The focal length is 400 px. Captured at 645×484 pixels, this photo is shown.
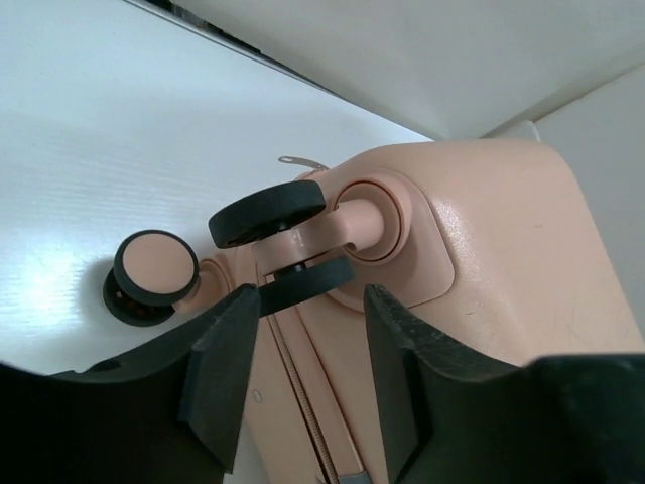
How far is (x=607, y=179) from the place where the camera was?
67.7 cm

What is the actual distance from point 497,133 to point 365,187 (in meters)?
0.732

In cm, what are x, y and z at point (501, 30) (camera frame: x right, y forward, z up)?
(23.8, 52.8, 29.3)

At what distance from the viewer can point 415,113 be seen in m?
0.693

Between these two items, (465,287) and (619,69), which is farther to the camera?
(619,69)

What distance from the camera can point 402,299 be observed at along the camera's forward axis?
19.6cm

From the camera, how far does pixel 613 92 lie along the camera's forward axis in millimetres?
672

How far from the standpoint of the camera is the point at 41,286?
25.4cm

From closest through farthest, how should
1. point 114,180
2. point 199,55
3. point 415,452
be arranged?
point 415,452 < point 114,180 < point 199,55

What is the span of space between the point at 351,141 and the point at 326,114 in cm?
5.4

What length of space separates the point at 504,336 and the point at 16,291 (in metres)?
0.289

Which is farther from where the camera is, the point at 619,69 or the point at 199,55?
the point at 619,69

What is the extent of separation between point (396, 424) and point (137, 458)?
5.2 centimetres

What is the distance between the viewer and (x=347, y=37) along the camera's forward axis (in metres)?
0.497

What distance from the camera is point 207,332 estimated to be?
95mm

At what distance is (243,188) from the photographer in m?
0.399

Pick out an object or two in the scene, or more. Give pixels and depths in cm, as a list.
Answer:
- double black wheel (270, 215): 16.4 cm

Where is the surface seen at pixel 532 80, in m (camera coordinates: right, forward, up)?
(0.346, 0.651, 0.279)
